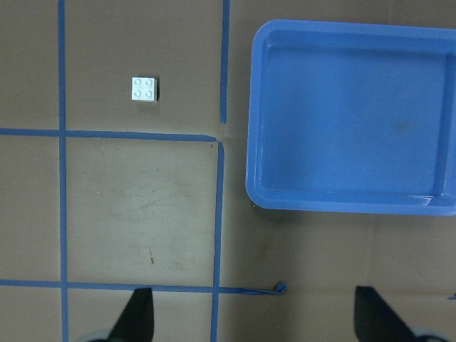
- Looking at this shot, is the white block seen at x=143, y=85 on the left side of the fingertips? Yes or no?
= yes
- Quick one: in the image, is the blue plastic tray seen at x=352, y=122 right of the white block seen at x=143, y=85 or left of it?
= right
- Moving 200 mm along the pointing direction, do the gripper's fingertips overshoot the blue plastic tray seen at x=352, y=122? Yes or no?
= no
